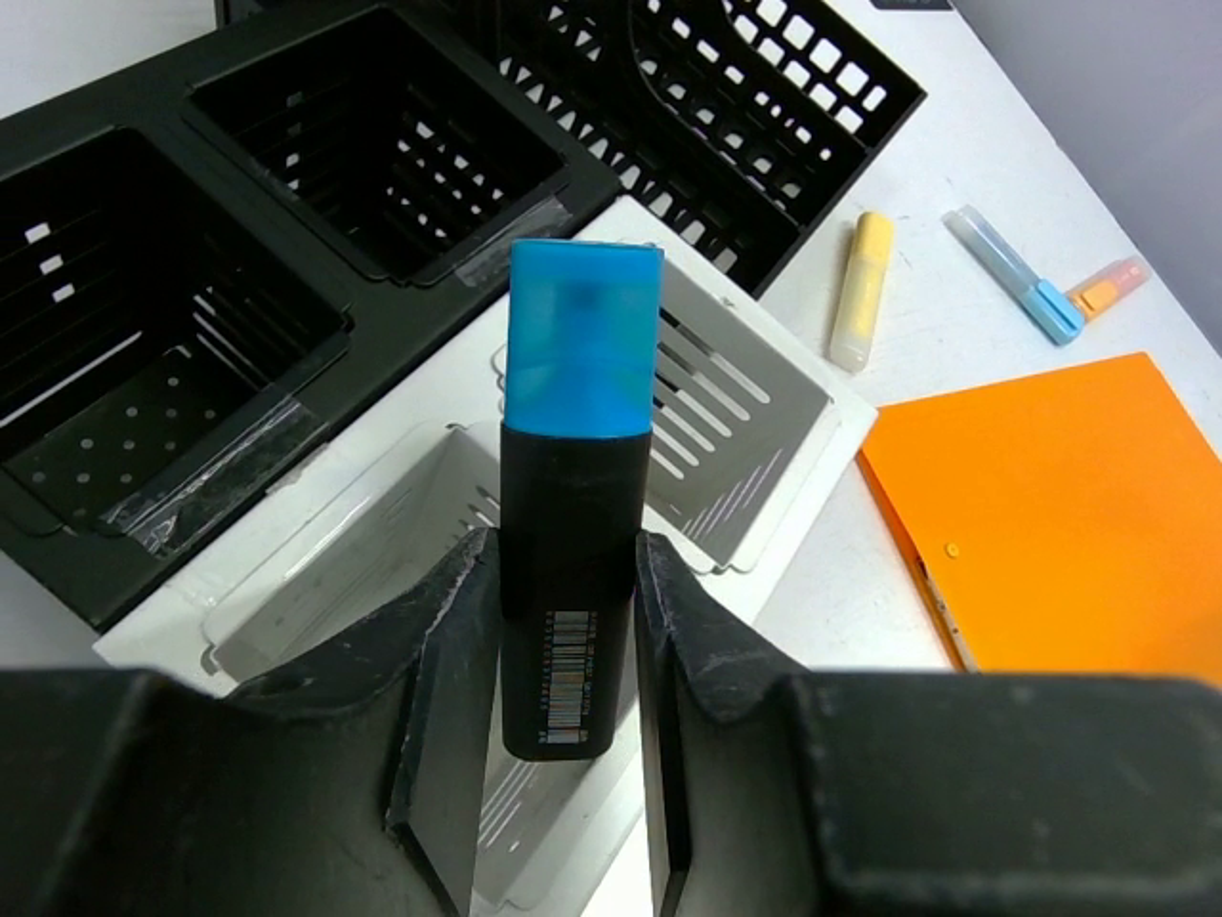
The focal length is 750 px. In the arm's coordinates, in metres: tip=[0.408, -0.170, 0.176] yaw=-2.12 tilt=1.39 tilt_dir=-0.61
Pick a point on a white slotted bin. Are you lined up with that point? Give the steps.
White slotted bin: at (755, 430)
Where the gripper would land if lowered straight down: (569, 549)
Error right in the image ~ 0.083 m
Error up in the image ~ 0.077 m
Image right, in the arm's axes = (cos(yaw), sin(yaw)) = (cos(-2.12), sin(-2.12)) = (-0.522, -0.853)
Image up, in the arm's axes = (-sin(yaw), cos(yaw)) = (0.853, -0.522)
Move = error right * image right + error up * image up = 0.083 * (-0.522, -0.853) + 0.077 * (0.853, -0.522) = (0.022, -0.111) m
Target = tip + move = (0.408, -0.170) + (0.022, -0.111) = (0.430, -0.281) m
Length of the move = sqrt(0.022**2 + (-0.111)**2) = 0.113 m
Lined up (within 0.02 m)? 0.113 >= 0.02, so no
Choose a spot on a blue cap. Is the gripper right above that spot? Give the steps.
Blue cap: at (583, 344)
Where the gripper would land if lowered straight down: (569, 549)
Error right in the image ~ -0.011 m
Error up in the image ~ 0.020 m
Image right, in the arm's axes = (cos(yaw), sin(yaw)) = (cos(-2.12), sin(-2.12)) = (-0.522, -0.853)
Image up, in the arm's axes = (-sin(yaw), cos(yaw)) = (0.853, -0.522)
Move = error right * image right + error up * image up = -0.011 * (-0.522, -0.853) + 0.020 * (0.853, -0.522) = (0.023, -0.001) m
Target = tip + move = (0.408, -0.170) + (0.023, -0.001) = (0.431, -0.171) m
Length of the move = sqrt(0.023**2 + (-0.001)**2) = 0.023 m
Lined up (within 0.02 m)? 0.023 >= 0.02, so no
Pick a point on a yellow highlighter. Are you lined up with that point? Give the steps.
Yellow highlighter: at (863, 287)
Where the gripper would land if lowered straight down: (569, 549)
Error right in the image ~ 0.219 m
Error up in the image ~ 0.247 m
Image right, in the arm's axes = (cos(yaw), sin(yaw)) = (cos(-2.12), sin(-2.12)) = (-0.522, -0.853)
Image up, in the arm's axes = (-sin(yaw), cos(yaw)) = (0.853, -0.522)
Move = error right * image right + error up * image up = 0.219 * (-0.522, -0.853) + 0.247 * (0.853, -0.522) = (0.096, -0.316) m
Target = tip + move = (0.408, -0.170) + (0.096, -0.316) = (0.504, -0.486) m
Length of the move = sqrt(0.096**2 + (-0.316)**2) = 0.330 m
Lined up (within 0.02 m)? 0.330 >= 0.02, so no
